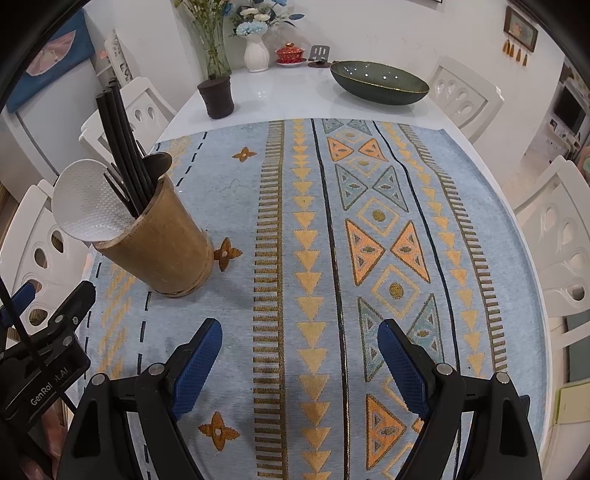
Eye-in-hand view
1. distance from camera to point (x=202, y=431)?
17.2 cm
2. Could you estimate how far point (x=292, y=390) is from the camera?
19.3 cm
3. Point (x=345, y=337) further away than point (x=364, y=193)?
No
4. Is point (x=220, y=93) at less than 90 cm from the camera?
Yes
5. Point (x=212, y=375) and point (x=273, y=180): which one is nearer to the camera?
Point (x=212, y=375)
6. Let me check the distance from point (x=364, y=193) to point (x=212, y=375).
29.1 cm
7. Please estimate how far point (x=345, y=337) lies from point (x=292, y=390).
7.4 cm
